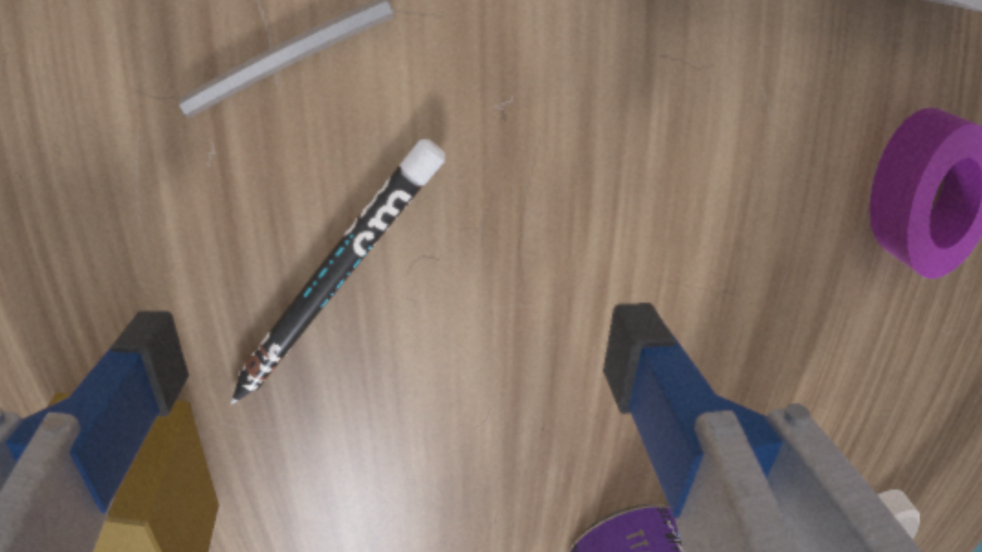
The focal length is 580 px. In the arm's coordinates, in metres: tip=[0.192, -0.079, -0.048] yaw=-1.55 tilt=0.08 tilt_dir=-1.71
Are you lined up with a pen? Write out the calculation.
Pen: pixel (339, 263)
Going straight down, the gripper lands at: (386, 279)
Gap right in the image ≈ -0.011 m
Gap up in the image ≈ 0.009 m
Image right, in the arm's axes = (cos(yaw), sin(yaw)) = (cos(-1.55), sin(-1.55)) = (0.021, -1.000)
Image up, in the arm's axes = (-sin(yaw), cos(yaw)) = (1.000, 0.021)
Move = gap right * image right + gap up * image up = -0.011 * (0.021, -1.000) + 0.009 * (1.000, 0.021) = (0.009, 0.011) m
New position = tip + move = (0.192, -0.079) + (0.009, 0.011) = (0.201, -0.068) m
Distance to move = sqrt(0.009^2 + 0.011^2) = 0.014 m
Lined up (within 0.02 m)? 0.014 < 0.02, so yes
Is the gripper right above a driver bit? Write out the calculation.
Driver bit: pixel (286, 54)
Going straight down, the gripper lands at: (386, 279)
Gap right in the image ≈ -0.020 m
Gap up in the image ≈ 0.058 m
Image right, in the arm's axes = (cos(yaw), sin(yaw)) = (cos(-1.55), sin(-1.55)) = (0.021, -1.000)
Image up, in the arm's axes = (-sin(yaw), cos(yaw)) = (1.000, 0.021)
Move = gap right * image right + gap up * image up = -0.020 * (0.021, -1.000) + 0.058 * (1.000, 0.021) = (0.058, 0.021) m
New position = tip + move = (0.192, -0.079) + (0.058, 0.021) = (0.250, -0.058) m
Distance to move = sqrt(0.058^2 + 0.021^2) = 0.062 m
Lined up (within 0.02 m)? 0.062 >= 0.02, so no
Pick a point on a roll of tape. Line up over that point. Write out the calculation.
Roll of tape: pixel (916, 182)
Going straight down, the gripper lands at: (386, 279)
Gap right in the image ≈ 0.155 m
Gap up in the image ≈ 0.032 m
Image right, in the arm's axes = (cos(yaw), sin(yaw)) = (cos(-1.55), sin(-1.55)) = (0.021, -1.000)
Image up, in the arm's axes = (-sin(yaw), cos(yaw)) = (1.000, 0.021)
Move = gap right * image right + gap up * image up = 0.155 * (0.021, -1.000) + 0.032 * (1.000, 0.021) = (0.035, -0.154) m
New position = tip + move = (0.192, -0.079) + (0.035, -0.154) = (0.227, -0.233) m
Distance to move = sqrt(0.035^2 + (-0.154)^2) = 0.158 m
Lined up already (within 0.02 m)? 0.158 >= 0.02, so no
